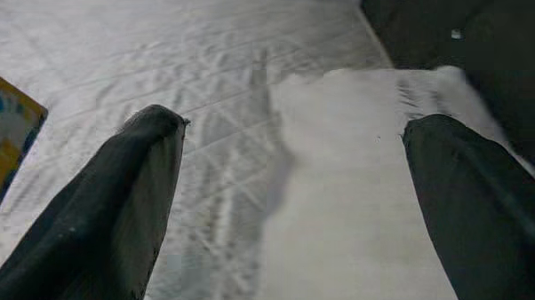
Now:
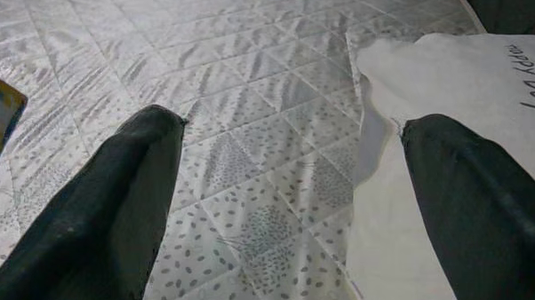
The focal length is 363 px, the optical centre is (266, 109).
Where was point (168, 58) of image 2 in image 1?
[84, 96]
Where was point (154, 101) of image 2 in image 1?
[66, 143]
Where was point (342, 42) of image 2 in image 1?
[263, 75]
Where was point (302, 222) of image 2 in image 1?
[219, 260]
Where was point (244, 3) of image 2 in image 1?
[168, 37]
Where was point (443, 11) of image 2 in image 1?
[355, 45]
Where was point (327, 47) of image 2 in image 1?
[249, 81]
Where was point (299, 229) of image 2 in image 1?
[215, 267]
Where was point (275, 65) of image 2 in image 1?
[197, 100]
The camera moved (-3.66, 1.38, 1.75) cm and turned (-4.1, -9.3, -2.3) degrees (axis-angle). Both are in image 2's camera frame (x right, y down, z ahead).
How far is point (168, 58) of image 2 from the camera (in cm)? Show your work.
Match in image 1: (84, 96)
Lens distortion: small
With the camera's turn undone = (84, 96) rotated by (4.1, 9.3, 2.3) degrees = (153, 66)
Disparity in x = 153 - 168 = -15 px
Pixels from centre = 153 - 266 = -113 px
Depth = (focal length · move right - pixels from centre · move ahead) / disparity = (363 · (-3.66) - (-113) · 1.75) / (-15) = (-1328.58 - (-197.75)) / (-15) = -1130.83 / (-15) = 75.4 cm
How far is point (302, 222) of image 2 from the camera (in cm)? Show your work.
Match in image 1: (219, 260)
Lens distortion: small
With the camera's turn undone = (219, 260) rotated by (4.1, 9.3, 2.3) degrees = (273, 228)
Disparity in x = 273 - 302 = -29 px
Pixels from centre = 273 - 266 = 7 px
Depth = (focal length · move right - pixels from centre · move ahead) / disparity = (363 · (-3.66) - 7 · 1.75) / (-29) = (-1328.58 - 12.25) / (-29) = -1340.83 / (-29) = 46.2 cm
